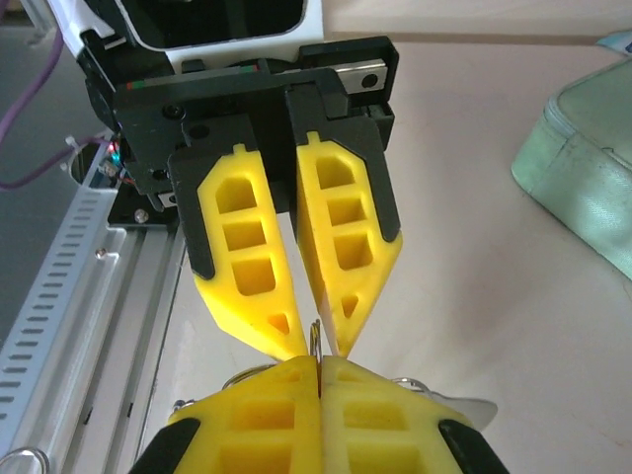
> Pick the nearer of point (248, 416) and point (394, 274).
Point (248, 416).
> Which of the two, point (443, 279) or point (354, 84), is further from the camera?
Point (443, 279).
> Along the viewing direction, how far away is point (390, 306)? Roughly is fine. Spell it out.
Thirty-four centimetres.
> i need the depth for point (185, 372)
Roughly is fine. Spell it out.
Thirty-one centimetres.
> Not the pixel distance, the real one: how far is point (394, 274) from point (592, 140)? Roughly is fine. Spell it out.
Twenty-one centimetres.
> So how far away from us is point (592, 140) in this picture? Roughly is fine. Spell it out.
Thirty-four centimetres.
